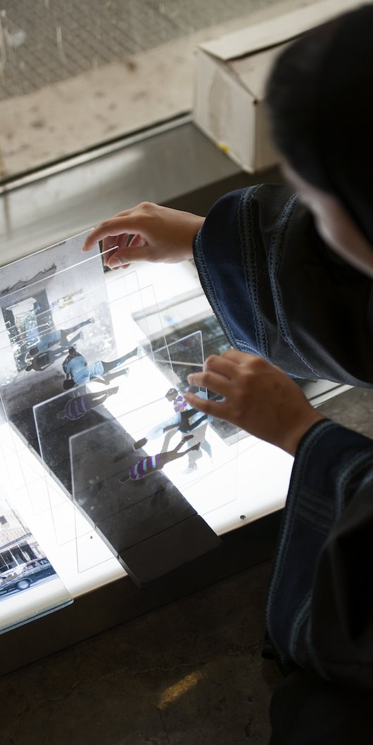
I need the length of the transparent acrylic sheet located at (x=91, y=403). Report lengths in m. Digits only.
0.33

I want to know how far the transparent acrylic sheet located at (x=91, y=403) is from the camera. Report lengths in m. Digits only.
1.42

What's the overall length of the glass panel located at (x=150, y=457), in m? Digits only.
0.34

